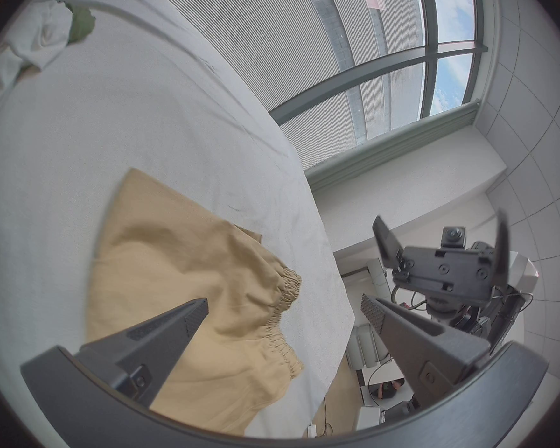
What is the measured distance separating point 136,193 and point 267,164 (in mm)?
456

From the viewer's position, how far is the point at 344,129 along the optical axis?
52.47 inches

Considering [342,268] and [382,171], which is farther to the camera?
[342,268]

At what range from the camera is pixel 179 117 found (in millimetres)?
220

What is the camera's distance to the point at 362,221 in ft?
5.794

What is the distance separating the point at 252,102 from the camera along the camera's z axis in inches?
27.73

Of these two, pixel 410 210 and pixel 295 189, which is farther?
pixel 410 210

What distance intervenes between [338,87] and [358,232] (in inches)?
57.11

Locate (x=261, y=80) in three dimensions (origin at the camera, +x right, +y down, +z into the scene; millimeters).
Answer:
(-132, -1002, 907)

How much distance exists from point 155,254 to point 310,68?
142.8 cm

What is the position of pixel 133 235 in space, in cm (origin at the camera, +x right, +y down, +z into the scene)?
(-11.6, 1.0, 10.3)

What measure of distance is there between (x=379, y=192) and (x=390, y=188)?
14.8 cm

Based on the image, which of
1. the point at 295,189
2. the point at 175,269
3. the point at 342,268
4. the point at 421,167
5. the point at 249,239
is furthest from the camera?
the point at 342,268

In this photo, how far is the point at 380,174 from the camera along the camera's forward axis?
5.703ft

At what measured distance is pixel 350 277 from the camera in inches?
84.49

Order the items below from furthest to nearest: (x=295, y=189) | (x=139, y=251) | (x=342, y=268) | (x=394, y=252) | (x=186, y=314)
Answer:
(x=342, y=268)
(x=295, y=189)
(x=394, y=252)
(x=139, y=251)
(x=186, y=314)

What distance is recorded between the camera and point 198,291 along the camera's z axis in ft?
0.447

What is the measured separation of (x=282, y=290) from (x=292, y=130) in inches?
55.07

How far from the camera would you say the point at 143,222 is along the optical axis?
0.367 feet

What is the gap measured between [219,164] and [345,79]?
4.309 ft

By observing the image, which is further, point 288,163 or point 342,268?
point 342,268

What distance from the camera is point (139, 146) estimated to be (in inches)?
5.78

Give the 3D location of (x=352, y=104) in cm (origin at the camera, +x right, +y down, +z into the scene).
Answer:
(60.4, -99.2, 110.6)
